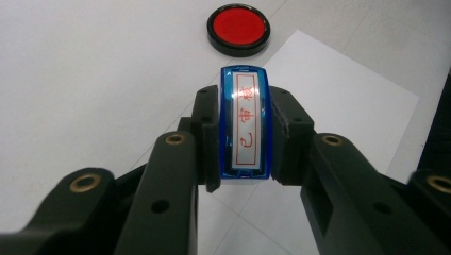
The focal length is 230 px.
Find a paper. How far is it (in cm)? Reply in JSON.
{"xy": [358, 107], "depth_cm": 22.7}
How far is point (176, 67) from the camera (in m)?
0.235
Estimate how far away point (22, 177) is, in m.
0.182
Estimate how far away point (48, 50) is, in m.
0.236
